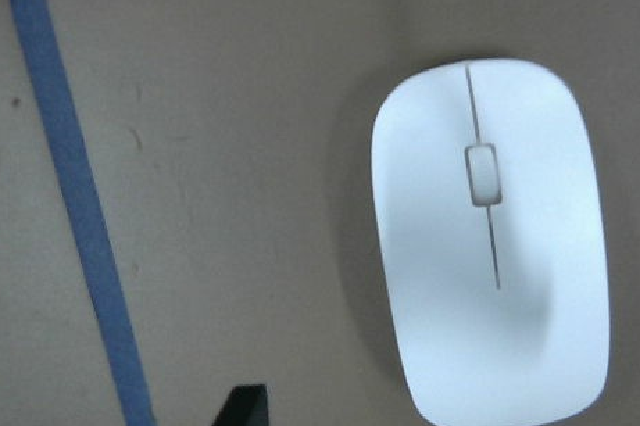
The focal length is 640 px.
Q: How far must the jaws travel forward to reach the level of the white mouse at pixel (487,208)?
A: 0.8cm
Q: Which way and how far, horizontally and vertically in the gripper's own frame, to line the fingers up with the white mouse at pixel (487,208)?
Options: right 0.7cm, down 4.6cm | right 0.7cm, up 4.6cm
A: right 0.7cm, up 4.6cm
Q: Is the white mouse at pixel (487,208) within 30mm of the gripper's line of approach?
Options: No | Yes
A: No
